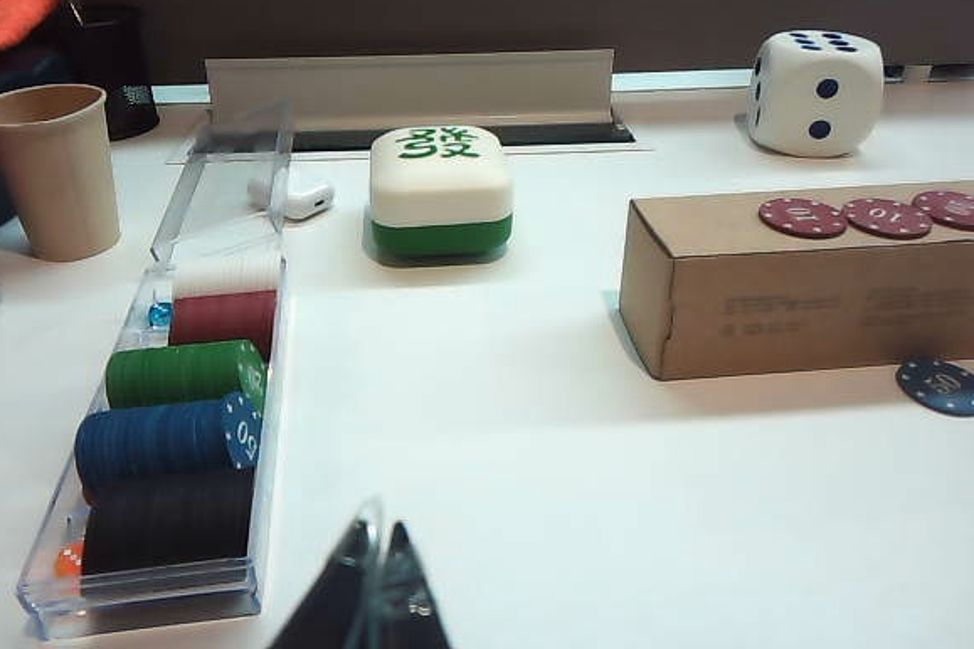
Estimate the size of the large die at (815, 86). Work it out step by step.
True size ≈ 10.1 cm
Edge pixels: (815, 31), (815, 155)
Size in the image = 155 - 31 = 124 px
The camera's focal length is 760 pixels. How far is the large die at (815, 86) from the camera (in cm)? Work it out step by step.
Depth = focal length * true size / size in the image = 760 * 10.1 / 124 = 61.9 cm
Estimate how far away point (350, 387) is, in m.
0.370
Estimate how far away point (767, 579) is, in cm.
27.2
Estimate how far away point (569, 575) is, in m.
0.275
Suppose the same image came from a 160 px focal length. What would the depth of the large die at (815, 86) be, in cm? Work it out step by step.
Depth = focal length * true size / size in the image = 160 * 10.1 / 124 = 13.0 cm
